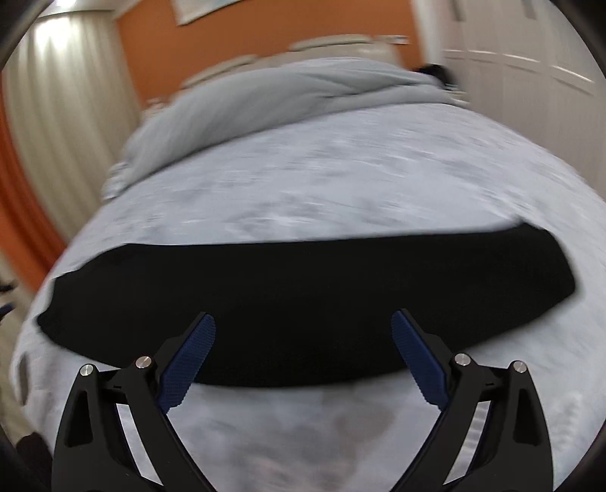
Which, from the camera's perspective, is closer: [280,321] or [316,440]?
[316,440]

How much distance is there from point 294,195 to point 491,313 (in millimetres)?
305

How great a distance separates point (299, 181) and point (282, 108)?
0.566 m

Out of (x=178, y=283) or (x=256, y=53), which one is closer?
(x=178, y=283)

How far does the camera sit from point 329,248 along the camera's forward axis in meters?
0.243

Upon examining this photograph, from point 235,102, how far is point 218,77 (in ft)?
3.545

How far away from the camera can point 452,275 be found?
18.1 cm

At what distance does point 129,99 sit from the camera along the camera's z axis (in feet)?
4.973

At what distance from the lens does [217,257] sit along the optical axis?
27.0cm

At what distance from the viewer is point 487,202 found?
242mm

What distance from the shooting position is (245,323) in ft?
0.646

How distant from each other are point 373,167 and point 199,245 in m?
0.305

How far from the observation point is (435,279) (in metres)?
0.184

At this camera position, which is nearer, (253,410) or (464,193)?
(253,410)

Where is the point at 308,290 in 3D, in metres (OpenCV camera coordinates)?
(0.007, 0.040, 0.210)

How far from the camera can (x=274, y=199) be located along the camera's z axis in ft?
1.177

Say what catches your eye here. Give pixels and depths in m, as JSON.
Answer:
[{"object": "pants", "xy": [303, 299], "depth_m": 0.204}, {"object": "pale patterned bedsheet", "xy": [341, 181], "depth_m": 0.354}]

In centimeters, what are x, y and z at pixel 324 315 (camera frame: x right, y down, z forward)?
(1.9, 5.8, 18.7)
